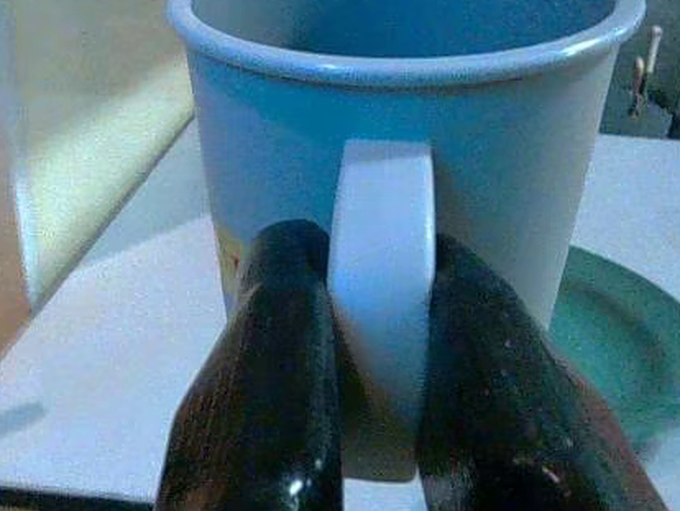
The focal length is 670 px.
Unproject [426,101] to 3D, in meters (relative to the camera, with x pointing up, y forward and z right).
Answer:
(0.020, 0.088, 0.011)

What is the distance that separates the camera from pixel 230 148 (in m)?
0.111

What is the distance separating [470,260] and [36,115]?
408mm

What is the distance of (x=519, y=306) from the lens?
0.237 feet

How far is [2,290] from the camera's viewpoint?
0.423 metres

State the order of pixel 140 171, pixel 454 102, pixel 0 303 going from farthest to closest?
pixel 140 171
pixel 0 303
pixel 454 102

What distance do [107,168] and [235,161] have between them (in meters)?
0.469

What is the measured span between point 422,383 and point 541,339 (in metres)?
0.015

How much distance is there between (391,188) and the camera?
3.27 inches

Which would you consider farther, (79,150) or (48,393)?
(79,150)

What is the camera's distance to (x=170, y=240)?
0.502m

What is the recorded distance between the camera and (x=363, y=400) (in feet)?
0.264

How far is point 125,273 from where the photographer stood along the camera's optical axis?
17.89 inches

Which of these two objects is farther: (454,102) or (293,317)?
(454,102)

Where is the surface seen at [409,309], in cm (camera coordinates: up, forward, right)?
(-0.6, 7.6, 0.8)

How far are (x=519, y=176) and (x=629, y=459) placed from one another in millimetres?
48

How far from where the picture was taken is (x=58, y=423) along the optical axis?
1.071ft

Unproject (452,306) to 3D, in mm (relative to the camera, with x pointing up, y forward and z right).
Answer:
(-5, 72, 12)

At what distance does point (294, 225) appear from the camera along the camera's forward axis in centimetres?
9.0

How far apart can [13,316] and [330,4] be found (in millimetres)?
366

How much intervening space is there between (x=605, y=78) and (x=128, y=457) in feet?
0.912

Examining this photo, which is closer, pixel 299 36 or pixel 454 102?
pixel 454 102

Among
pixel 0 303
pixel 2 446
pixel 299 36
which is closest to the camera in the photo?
pixel 299 36
